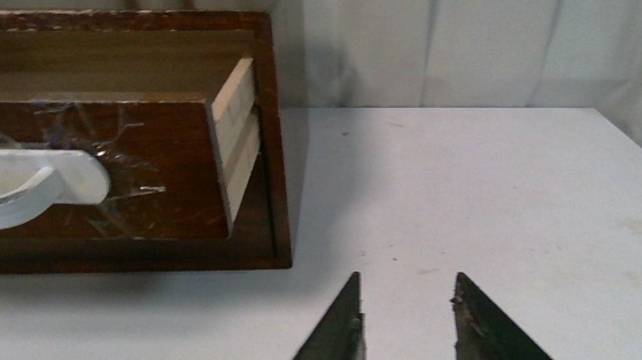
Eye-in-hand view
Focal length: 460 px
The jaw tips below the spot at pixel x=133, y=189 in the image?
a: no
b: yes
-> b: yes
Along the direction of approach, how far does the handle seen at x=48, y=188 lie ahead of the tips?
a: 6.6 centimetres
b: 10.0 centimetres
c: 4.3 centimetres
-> b: 10.0 centimetres
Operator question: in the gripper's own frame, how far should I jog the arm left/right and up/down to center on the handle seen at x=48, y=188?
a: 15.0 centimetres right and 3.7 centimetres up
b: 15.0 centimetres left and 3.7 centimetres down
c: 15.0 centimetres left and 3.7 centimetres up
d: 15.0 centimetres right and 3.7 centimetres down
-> b: 15.0 centimetres left and 3.7 centimetres down
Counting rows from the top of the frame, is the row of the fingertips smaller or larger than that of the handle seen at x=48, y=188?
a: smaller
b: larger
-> b: larger
